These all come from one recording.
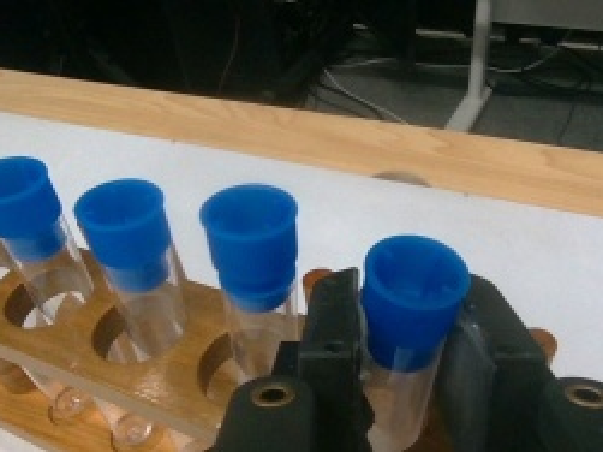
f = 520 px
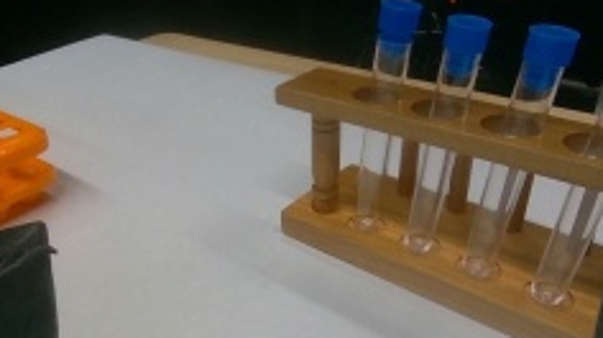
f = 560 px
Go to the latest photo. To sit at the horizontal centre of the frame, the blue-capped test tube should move left.
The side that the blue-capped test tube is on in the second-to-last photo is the left.
